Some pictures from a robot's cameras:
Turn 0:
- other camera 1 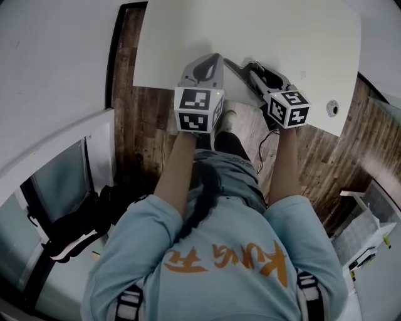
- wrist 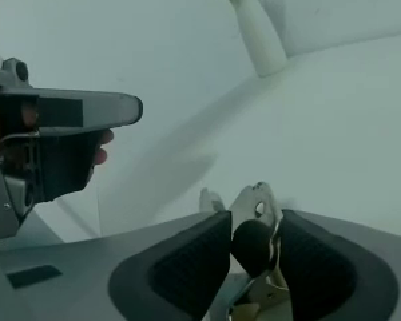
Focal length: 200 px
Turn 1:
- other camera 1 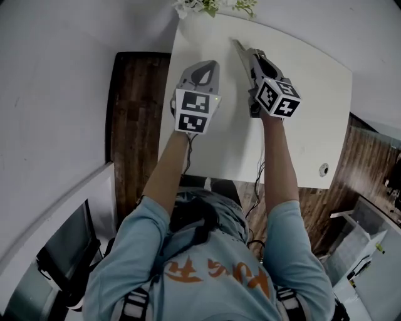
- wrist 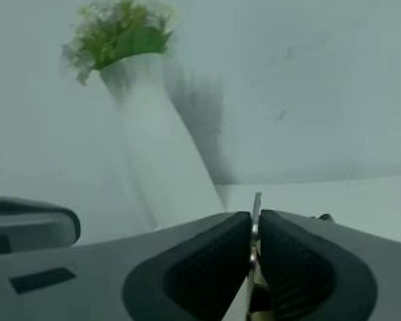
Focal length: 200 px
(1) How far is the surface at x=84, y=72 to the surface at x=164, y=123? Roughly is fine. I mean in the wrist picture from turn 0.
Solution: It's about 44 cm.
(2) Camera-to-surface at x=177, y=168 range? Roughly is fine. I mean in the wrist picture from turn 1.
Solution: It's about 25 cm away.
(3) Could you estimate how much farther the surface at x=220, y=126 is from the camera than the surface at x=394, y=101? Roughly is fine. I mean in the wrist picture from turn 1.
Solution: The surface at x=220, y=126 is 20 cm farther back.
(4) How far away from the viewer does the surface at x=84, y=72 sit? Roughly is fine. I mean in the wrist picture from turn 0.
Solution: About 85 cm.
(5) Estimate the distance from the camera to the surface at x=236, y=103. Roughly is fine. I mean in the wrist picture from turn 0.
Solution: Depth: 44 cm.
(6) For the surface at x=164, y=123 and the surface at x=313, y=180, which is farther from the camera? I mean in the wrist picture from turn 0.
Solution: The surface at x=164, y=123, by depth.
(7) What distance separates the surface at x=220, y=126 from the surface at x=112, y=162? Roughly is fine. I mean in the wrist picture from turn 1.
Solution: Approximately 60 cm.
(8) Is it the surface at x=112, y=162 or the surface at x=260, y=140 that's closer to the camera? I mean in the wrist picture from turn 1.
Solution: That's the surface at x=260, y=140.
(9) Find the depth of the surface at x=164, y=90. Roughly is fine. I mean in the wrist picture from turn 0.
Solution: The depth is 98 cm.
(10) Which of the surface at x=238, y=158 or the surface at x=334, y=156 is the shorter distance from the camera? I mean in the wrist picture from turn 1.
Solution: It's the surface at x=334, y=156.
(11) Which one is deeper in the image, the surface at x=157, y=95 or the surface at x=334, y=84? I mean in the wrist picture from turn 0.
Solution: The farther one is the surface at x=157, y=95.
